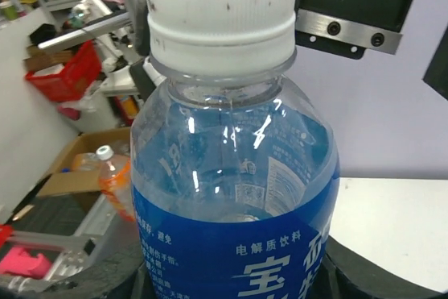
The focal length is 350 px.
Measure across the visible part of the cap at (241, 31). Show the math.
Real size ≈ 3.0 cm
Opposite edges: (150, 31), (293, 31)
Size in pixels = 293 − 150 = 143 px
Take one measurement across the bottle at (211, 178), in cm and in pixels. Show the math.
Real size ≈ 5.0 cm
Opposite edges: (131, 178), (338, 178)
Size in pixels = 338 − 131 = 207 px
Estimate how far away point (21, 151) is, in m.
2.297
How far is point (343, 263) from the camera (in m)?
0.091
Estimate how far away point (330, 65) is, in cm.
65.6
